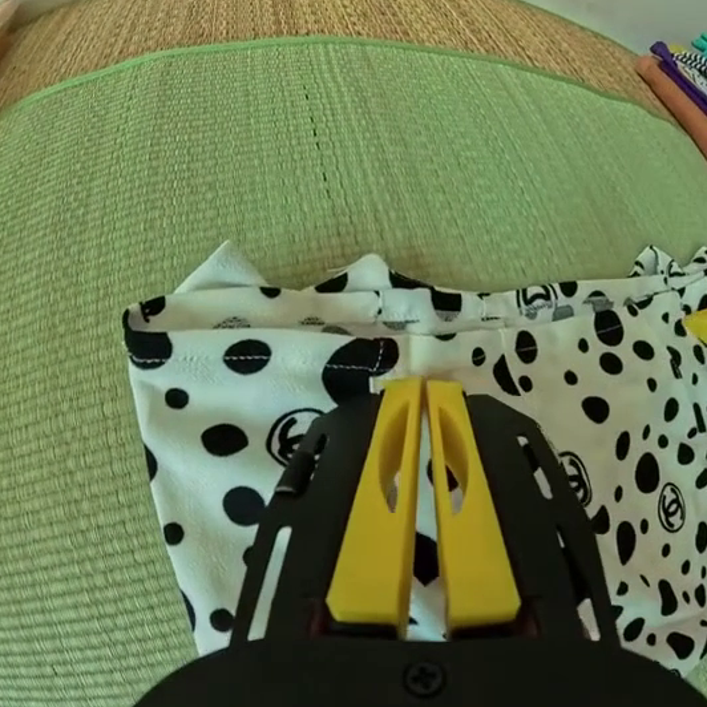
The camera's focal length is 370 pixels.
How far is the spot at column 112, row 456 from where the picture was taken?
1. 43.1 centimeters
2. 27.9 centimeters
2. 27.9 centimeters
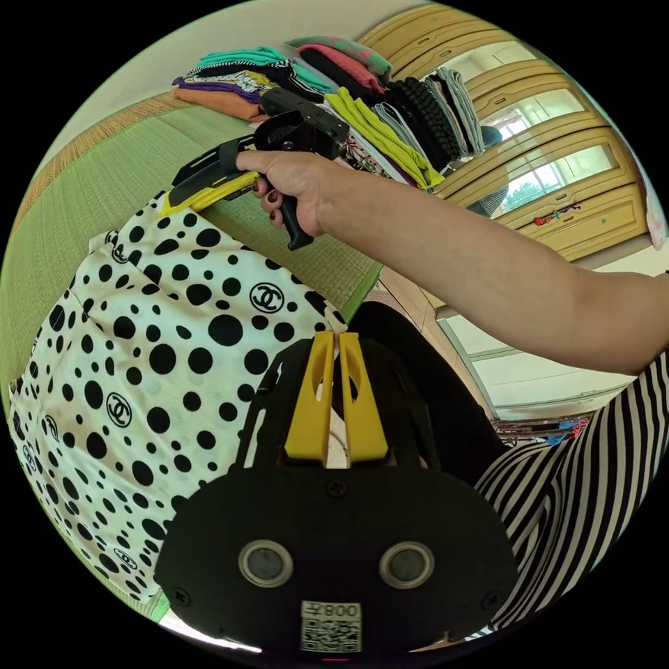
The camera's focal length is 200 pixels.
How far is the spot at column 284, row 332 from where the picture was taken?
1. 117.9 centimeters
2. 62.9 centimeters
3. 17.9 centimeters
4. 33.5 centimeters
4. 33.5 centimeters
